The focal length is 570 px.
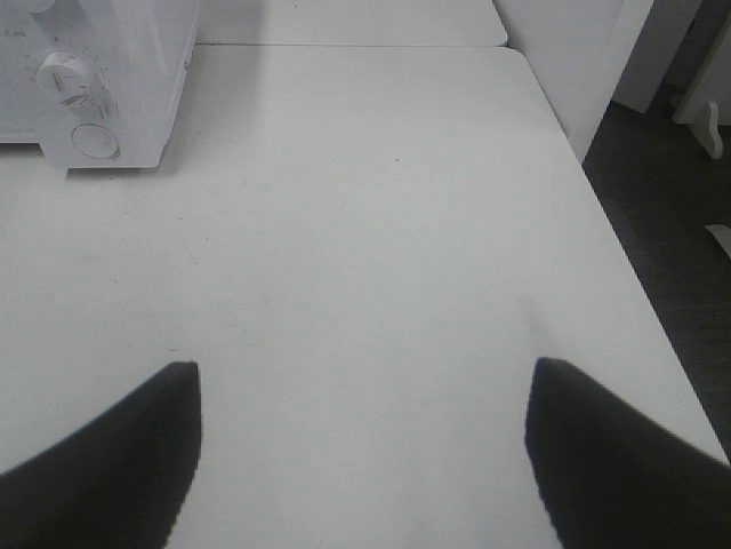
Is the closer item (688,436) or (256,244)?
(688,436)

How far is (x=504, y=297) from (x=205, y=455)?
24.7 cm

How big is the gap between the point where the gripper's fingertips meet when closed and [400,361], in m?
0.29

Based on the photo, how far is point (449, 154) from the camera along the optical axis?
0.57 metres

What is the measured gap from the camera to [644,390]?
1.324 ft

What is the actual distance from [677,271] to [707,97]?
692 mm

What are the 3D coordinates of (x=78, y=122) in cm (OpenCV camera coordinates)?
(-23.4, -10.5, 46.9)

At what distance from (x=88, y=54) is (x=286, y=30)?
1.103 ft

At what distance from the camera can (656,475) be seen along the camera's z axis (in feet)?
0.25

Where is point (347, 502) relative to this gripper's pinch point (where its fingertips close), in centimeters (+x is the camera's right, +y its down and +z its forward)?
(-1.1, 11.8, 22.2)

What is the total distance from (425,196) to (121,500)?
46.3 centimetres

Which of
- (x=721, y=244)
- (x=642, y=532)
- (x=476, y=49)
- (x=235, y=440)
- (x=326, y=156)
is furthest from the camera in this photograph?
(x=721, y=244)

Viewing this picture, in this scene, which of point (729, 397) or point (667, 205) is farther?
point (667, 205)

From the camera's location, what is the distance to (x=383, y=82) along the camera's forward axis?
25.61 inches

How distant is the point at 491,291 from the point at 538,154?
193mm

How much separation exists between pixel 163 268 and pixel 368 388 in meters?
0.19

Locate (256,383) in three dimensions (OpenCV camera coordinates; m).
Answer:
(-0.075, 0.090, 0.392)

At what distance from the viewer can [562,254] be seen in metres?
0.49

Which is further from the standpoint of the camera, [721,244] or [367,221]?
[721,244]

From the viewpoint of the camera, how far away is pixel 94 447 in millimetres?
82

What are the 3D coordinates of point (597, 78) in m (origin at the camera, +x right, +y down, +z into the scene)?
(0.227, -0.170, 0.564)

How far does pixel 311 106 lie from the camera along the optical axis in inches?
24.12

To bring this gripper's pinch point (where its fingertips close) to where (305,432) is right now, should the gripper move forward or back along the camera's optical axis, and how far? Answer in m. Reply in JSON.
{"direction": "forward", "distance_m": 0.250}

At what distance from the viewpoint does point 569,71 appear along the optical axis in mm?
603

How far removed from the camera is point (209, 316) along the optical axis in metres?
0.43

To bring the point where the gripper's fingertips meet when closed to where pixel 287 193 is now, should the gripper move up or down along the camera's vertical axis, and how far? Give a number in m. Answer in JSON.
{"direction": "up", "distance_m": 0.085}

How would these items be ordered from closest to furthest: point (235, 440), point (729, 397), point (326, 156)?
point (235, 440) → point (326, 156) → point (729, 397)
